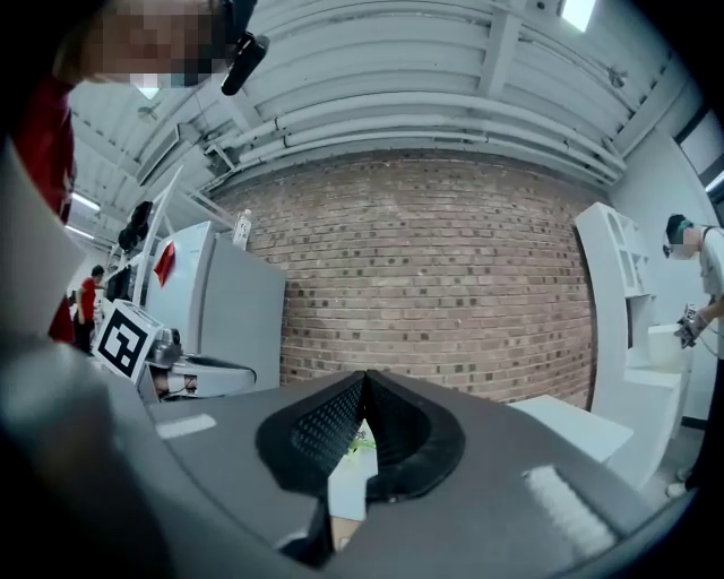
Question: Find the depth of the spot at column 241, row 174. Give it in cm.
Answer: 140.3 centimeters.

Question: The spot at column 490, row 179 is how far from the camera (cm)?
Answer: Maybe 95.7 centimeters.

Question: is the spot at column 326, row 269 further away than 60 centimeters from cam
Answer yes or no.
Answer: Yes

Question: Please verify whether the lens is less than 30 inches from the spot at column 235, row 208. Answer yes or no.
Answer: No

